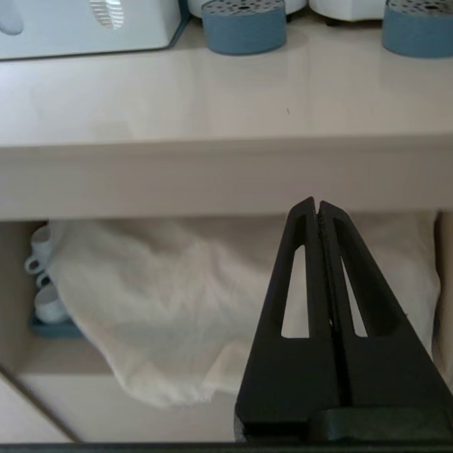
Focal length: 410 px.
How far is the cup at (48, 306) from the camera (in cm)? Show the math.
Physical span ≈ 7.1 cm
Opposite edges: (40, 290), (56, 322)
Apparent span = √((56 - 40)² + (322 - 290)²) = 36 px
Depth = focal length × physical span / apparent span = 410 × 7.1 / 36 = 80.9 cm
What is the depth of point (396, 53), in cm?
54.2
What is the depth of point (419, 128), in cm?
39.6
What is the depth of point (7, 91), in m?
0.517
